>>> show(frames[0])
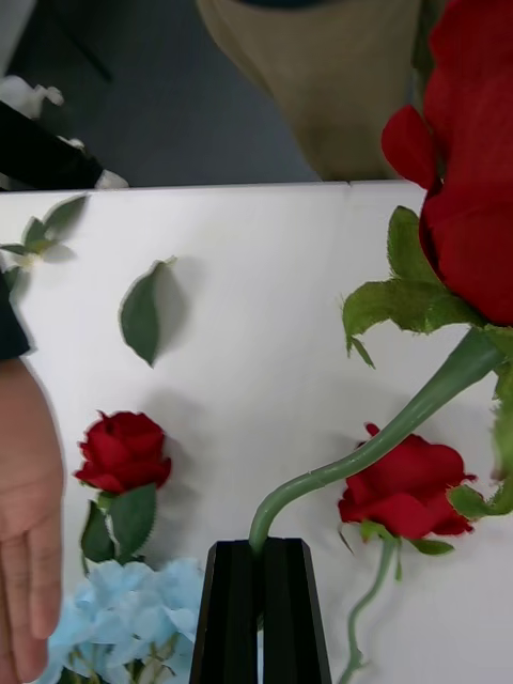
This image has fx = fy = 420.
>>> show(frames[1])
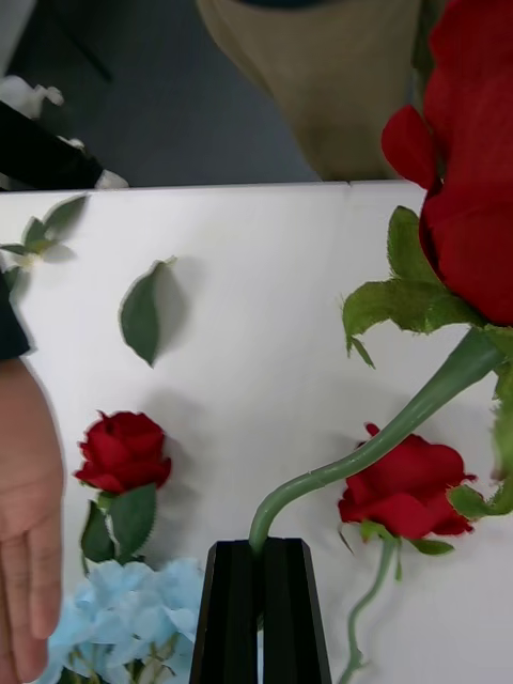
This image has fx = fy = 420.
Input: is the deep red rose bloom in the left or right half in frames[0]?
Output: left
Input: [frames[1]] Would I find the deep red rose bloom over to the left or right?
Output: left
